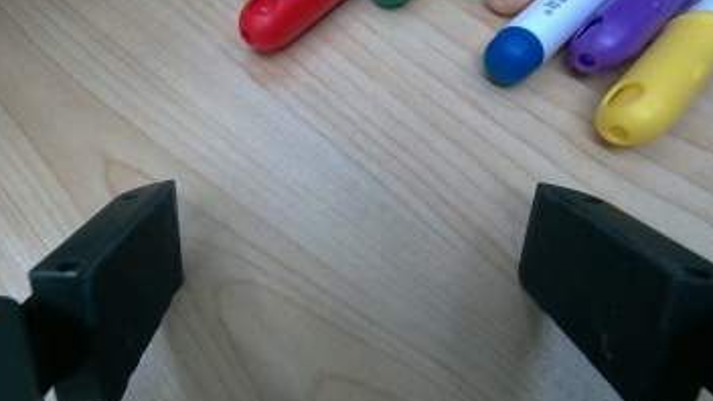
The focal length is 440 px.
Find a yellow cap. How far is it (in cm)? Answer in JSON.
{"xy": [649, 98], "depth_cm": 10.5}
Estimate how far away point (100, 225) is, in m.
0.070
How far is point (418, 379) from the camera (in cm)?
9.1
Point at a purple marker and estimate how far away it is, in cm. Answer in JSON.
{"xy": [624, 23], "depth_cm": 11.8}
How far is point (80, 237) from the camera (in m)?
0.066
